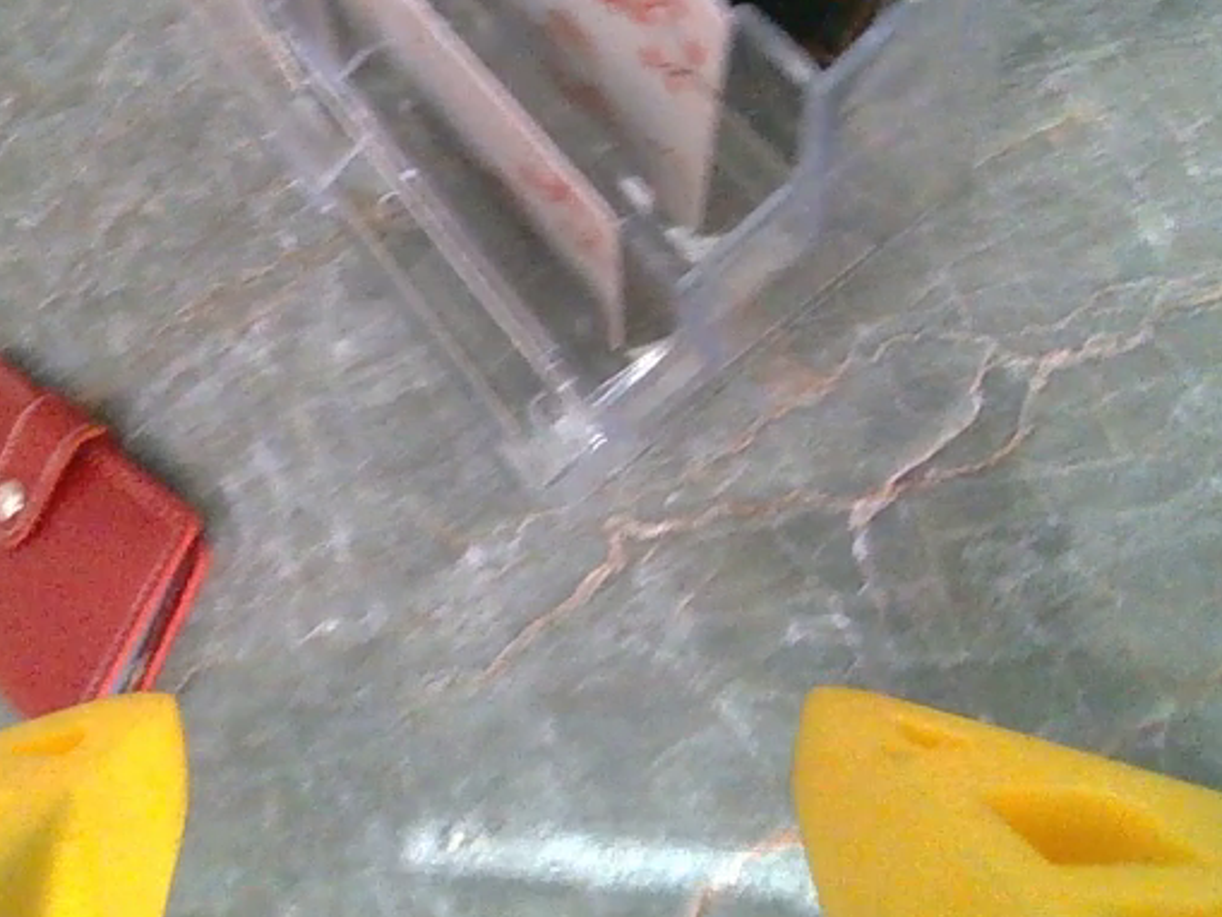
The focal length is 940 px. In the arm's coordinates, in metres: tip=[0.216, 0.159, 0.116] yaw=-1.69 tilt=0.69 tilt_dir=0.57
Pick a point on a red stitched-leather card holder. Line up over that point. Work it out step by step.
Red stitched-leather card holder: pixel (44, 553)
Going straight down, the gripper lands at: (728, 583)
Error right in the image ≈ -0.175 m
Error up in the image ≈ -0.002 m
Image right, in the arm's axes = (cos(yaw), sin(yaw)) = (cos(-1.69), sin(-1.69)) = (-0.119, -0.993)
Image up, in the arm's axes = (-sin(yaw), cos(yaw)) = (0.993, -0.119)
Move = error right × image right + error up × image up = -0.175 × (-0.119, -0.993) + (-0.002) × (0.993, -0.119) = (0.019, 0.174) m
Target = tip + move = (0.216, 0.159) + (0.019, 0.174) = (0.235, 0.333) m
Length of the move = √(0.019² + 0.174²) = 0.175 m
Lined up already (within 0.02 m)? 0.175 ≥ 0.02, so no
